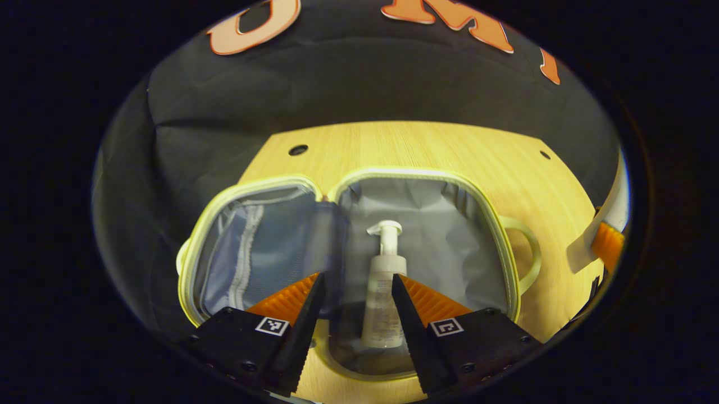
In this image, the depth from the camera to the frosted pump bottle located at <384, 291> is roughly 0.165 metres.
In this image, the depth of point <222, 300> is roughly 0.175 metres.
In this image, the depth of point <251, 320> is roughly 0.060 metres.
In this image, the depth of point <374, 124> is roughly 0.533 metres.
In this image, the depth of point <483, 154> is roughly 0.393 metres.
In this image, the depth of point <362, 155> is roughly 0.433 metres.
